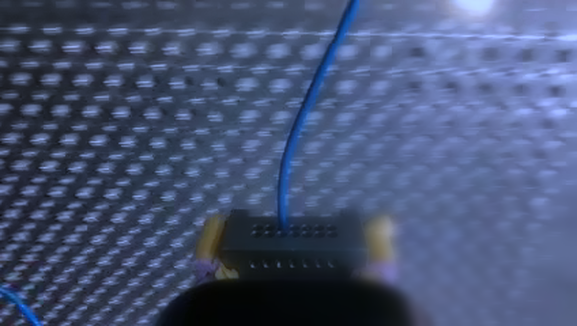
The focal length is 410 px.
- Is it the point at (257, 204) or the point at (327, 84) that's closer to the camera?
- The point at (327, 84)
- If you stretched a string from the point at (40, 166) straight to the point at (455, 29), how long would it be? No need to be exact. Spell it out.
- Twenty-seven centimetres
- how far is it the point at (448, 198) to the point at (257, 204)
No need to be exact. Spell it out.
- Thirteen centimetres
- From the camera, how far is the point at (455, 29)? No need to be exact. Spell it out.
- Twenty-three centimetres
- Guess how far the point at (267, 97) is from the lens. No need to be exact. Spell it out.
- Twenty-five centimetres
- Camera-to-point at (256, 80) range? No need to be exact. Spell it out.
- Twenty-four centimetres
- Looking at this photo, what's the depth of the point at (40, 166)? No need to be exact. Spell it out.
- Twenty-eight centimetres
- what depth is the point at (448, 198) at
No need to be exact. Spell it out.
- Twenty-seven centimetres
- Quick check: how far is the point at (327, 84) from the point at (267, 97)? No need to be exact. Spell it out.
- Four centimetres
